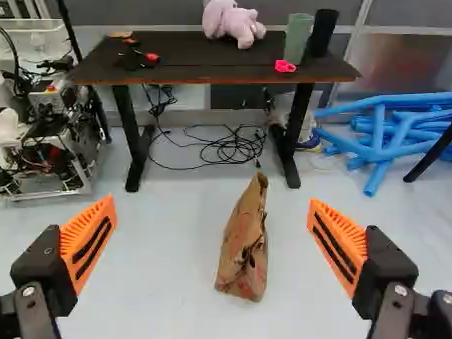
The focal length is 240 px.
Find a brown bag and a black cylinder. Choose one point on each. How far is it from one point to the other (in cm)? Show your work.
Brown bag: pixel (244, 244), depth: about 76.4 cm
Black cylinder: pixel (321, 32), depth: about 97.5 cm
Offset across the image: about 86.3 cm
Depth offset = 97.5 - 76.4 = 21.1 cm
Distance = sqrt(offset across the image^2 + depth offset^2) = sqrt(86.3^2 + 21.1^2) = 88.8 cm
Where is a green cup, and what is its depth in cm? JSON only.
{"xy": [298, 37], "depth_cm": 88.3}
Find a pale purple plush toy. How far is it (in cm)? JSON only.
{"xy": [233, 21], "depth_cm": 108.9}
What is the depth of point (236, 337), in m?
0.813
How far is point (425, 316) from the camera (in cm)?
10.0
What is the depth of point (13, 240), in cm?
107.9
